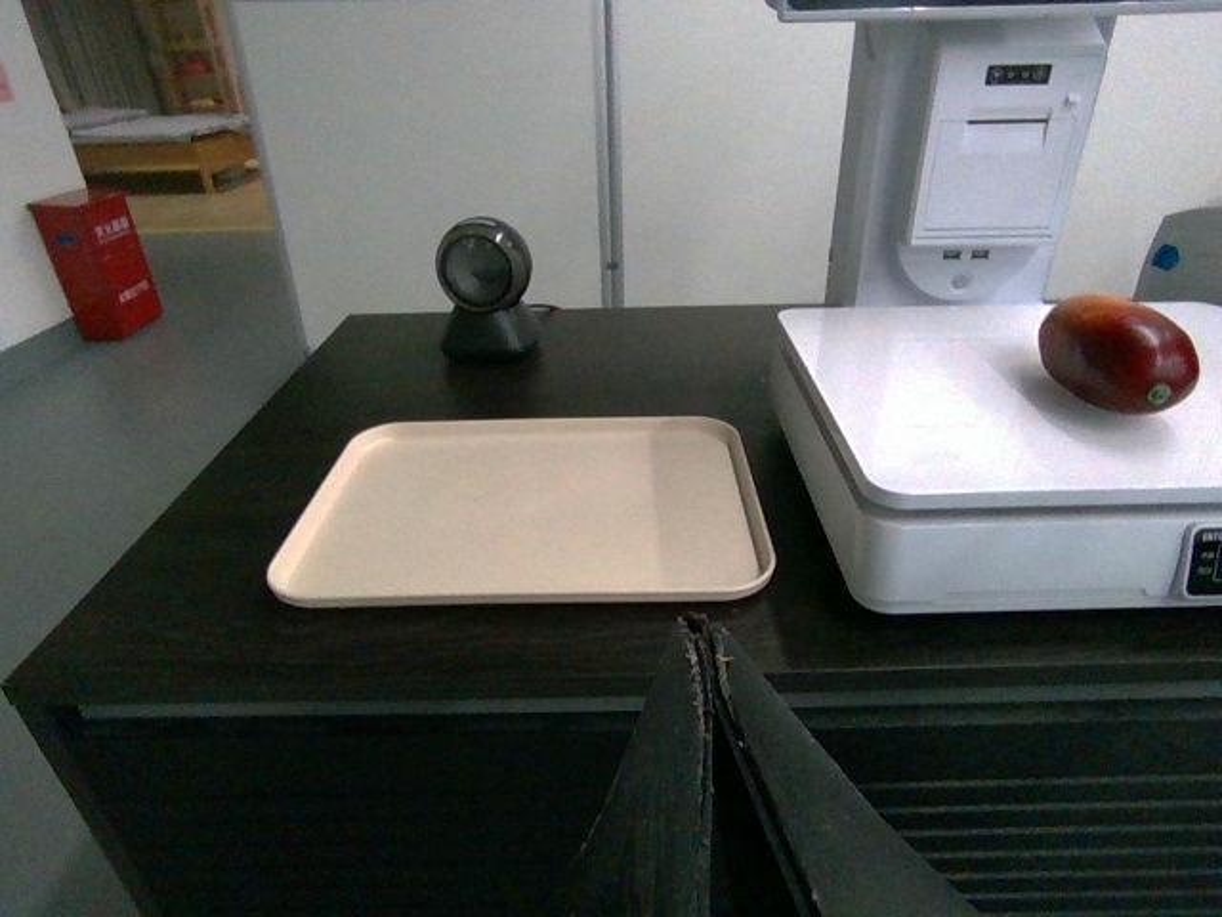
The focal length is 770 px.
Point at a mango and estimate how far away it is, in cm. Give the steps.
Pixel: (1117, 352)
Opposite edges: (1106, 410), (1131, 300)
Size in the image = √((1131 − 1106)² + (410 − 300)²) = 113 px
Actual size ≈ 6.5 cm
Distance from the camera = focal length × actual size / size in the image = 770 × 6.5 / 113 = 44.3 cm
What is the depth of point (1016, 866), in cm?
45.4
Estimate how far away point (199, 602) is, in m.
0.449
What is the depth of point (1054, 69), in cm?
55.9
